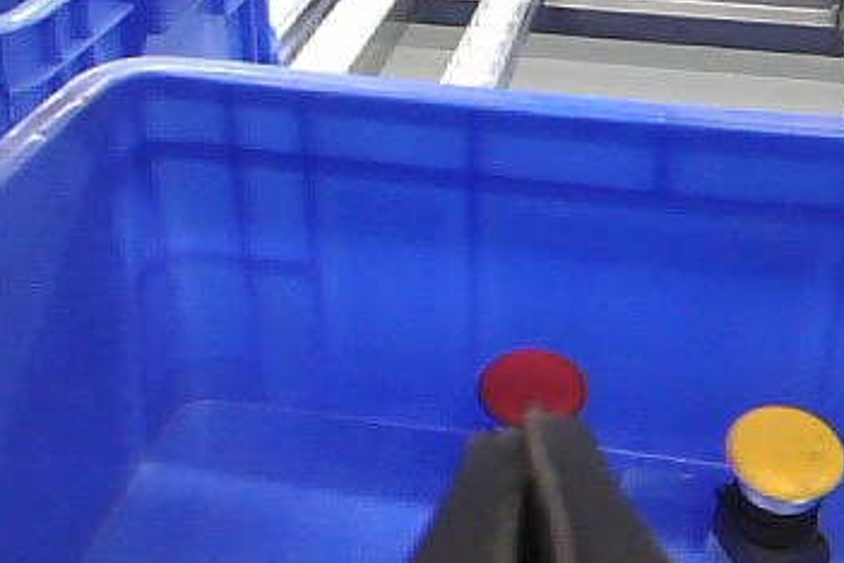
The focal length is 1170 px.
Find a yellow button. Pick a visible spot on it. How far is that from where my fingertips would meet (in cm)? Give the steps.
Where the fingertips would meet: pixel (528, 514), depth: about 11.7 cm
Yellow button: pixel (782, 448), depth: about 38.1 cm
Forward = object depth - fingertip depth = 38.1 - 11.7 = 26.4 cm
Right of the fingertips: about 8.4 cm
Down from the fingertips: about 5.0 cm
Straight-line distance = sqrt(forward^2 + right^2 + down^2) = sqrt(26.4^2 + 8.4^2 + 5.0^2) = 28.2 cm
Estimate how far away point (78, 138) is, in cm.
40.7
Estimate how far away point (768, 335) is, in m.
0.44
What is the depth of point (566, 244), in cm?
43.5
